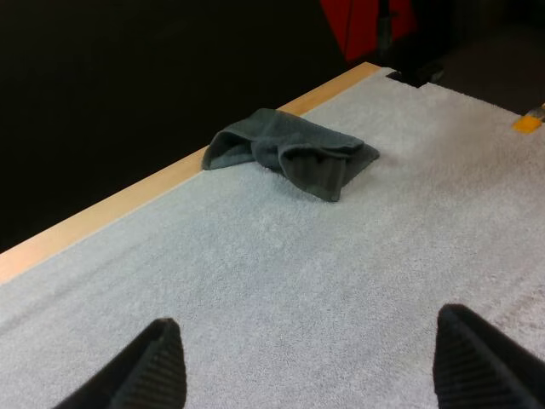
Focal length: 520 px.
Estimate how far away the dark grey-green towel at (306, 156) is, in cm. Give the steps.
True size ~ 20.6 cm
Edges: (217, 133), (360, 170)
Size in pixels = sqrt((360 - 217)**2 + (170 - 133)**2) = 148 px
Distance = focal length * true size / size in pixels = 520 * 20.6 / 148 = 72.4 cm
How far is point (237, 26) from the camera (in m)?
1.15
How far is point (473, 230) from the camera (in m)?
0.58
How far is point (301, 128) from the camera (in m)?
0.70
